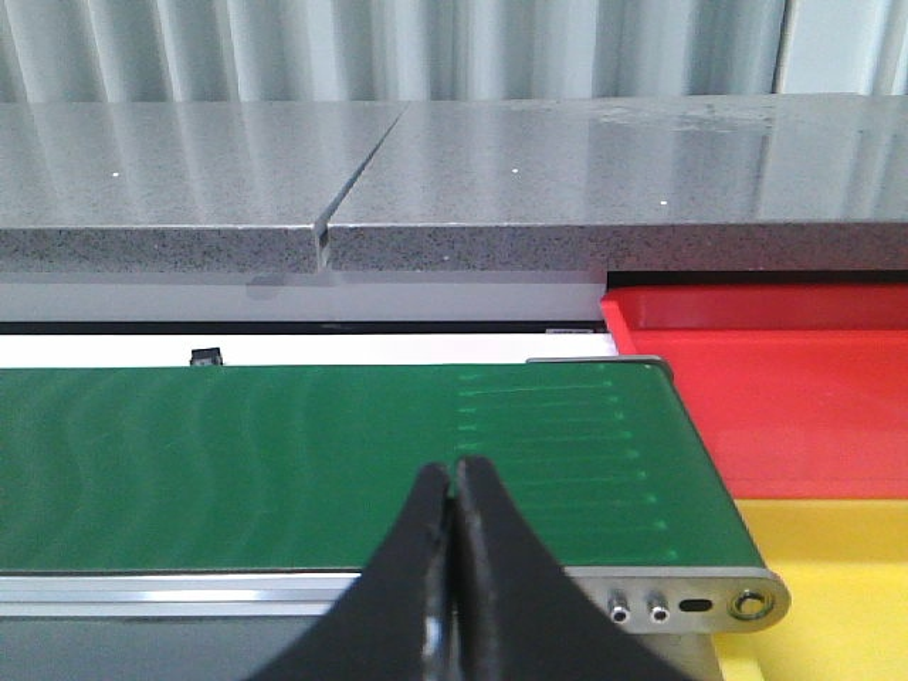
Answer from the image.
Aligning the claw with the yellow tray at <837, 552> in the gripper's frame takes 179 millimetres to the right and 147 millimetres down.
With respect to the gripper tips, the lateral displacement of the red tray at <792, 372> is 236 millimetres to the right.
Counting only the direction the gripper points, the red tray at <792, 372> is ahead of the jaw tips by 356 millimetres.
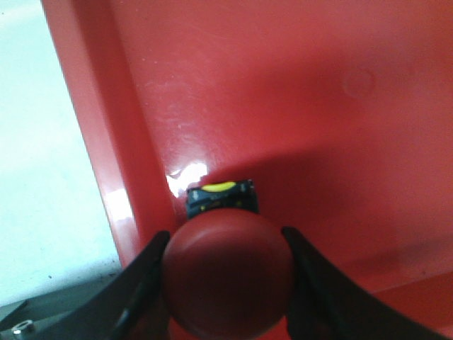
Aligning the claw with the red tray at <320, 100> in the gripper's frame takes 47 millimetres to the right and 36 millimetres up.
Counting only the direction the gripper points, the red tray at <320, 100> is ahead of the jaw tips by 86 millimetres.
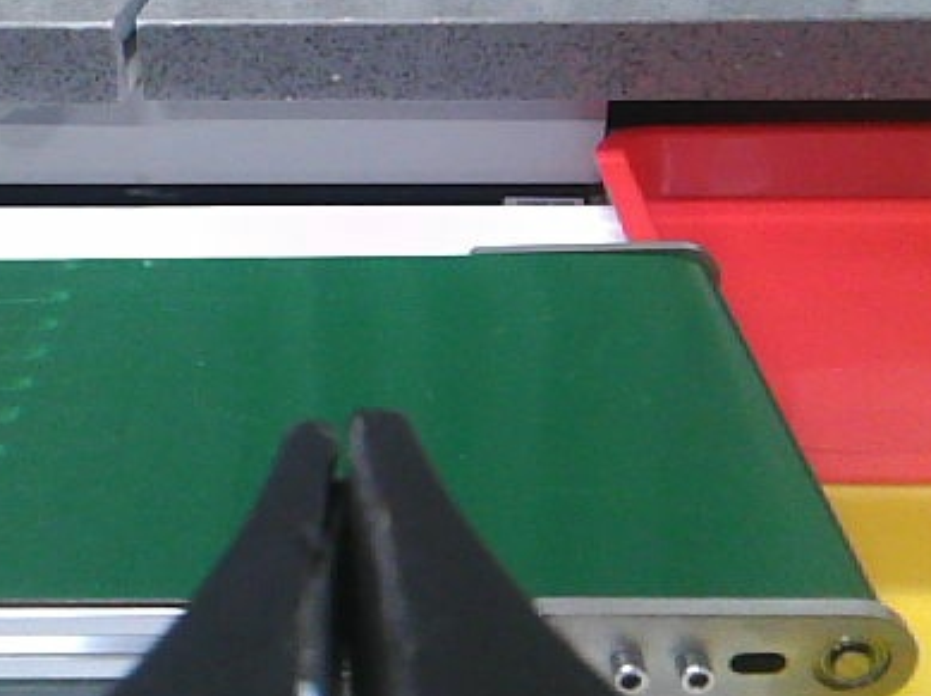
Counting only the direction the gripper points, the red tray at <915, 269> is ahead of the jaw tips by 358 millimetres.
